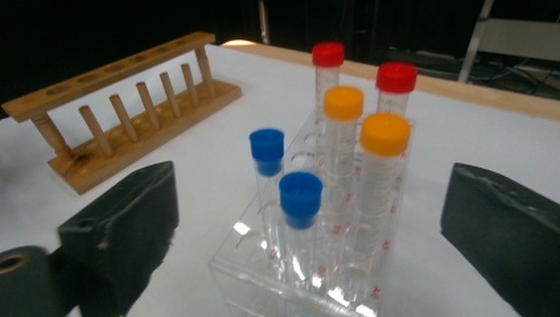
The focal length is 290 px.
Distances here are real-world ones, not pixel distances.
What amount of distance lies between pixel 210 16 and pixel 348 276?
1561 millimetres

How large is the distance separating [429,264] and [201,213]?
185 mm

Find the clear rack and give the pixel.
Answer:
(264,278)

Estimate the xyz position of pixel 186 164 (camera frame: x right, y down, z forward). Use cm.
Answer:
(-9.9, 0.6, 31.0)

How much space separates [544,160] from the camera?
26.9 cm

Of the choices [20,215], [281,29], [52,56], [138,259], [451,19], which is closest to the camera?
[138,259]

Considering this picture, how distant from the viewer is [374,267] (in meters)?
0.129

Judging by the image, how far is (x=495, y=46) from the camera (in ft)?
4.532

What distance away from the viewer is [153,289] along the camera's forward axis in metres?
0.203

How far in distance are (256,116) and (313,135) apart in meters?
0.172

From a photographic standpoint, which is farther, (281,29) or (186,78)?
(281,29)

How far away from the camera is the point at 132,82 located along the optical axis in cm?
49.4

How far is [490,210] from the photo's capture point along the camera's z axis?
0.235ft

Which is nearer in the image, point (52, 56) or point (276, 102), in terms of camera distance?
point (276, 102)

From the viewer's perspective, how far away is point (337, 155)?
17.0 centimetres

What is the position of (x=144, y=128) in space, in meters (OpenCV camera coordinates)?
(-0.162, -0.037, 0.346)

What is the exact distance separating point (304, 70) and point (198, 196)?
11.67 inches

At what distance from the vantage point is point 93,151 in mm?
319
